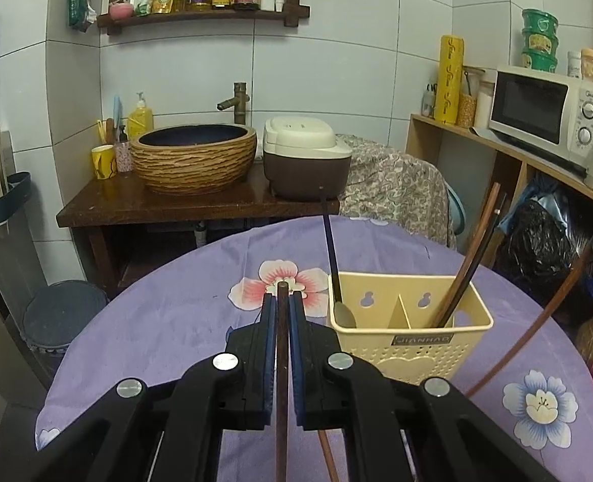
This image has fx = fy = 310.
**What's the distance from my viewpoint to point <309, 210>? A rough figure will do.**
0.80 metres

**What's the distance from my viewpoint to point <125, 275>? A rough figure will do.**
0.89 metres

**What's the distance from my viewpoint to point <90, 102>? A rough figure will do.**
0.83 metres

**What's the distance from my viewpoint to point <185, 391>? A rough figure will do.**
0.07 metres

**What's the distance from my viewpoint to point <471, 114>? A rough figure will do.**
0.99 metres

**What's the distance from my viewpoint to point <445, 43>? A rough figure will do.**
0.91 metres

